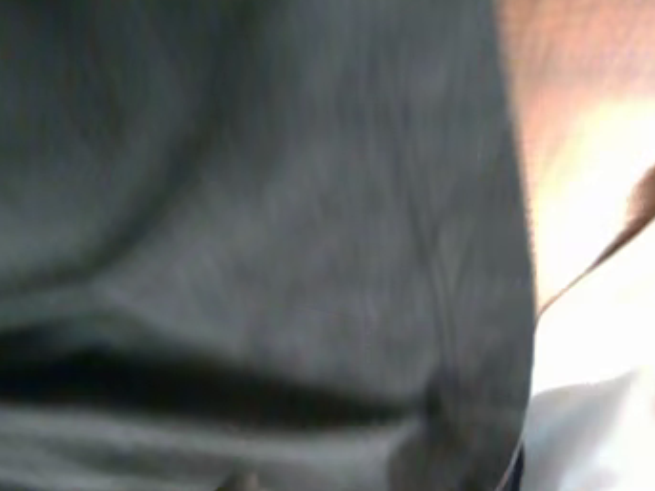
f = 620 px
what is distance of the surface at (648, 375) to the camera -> 6.0 inches
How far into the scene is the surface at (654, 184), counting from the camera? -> 5.3 inches
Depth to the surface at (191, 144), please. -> 5.5 inches
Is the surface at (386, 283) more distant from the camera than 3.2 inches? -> yes
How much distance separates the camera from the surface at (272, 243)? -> 5.9 inches
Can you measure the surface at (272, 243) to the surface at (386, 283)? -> 1.2 inches
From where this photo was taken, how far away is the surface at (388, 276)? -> 5.9 inches
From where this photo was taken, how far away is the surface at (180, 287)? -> 6.2 inches
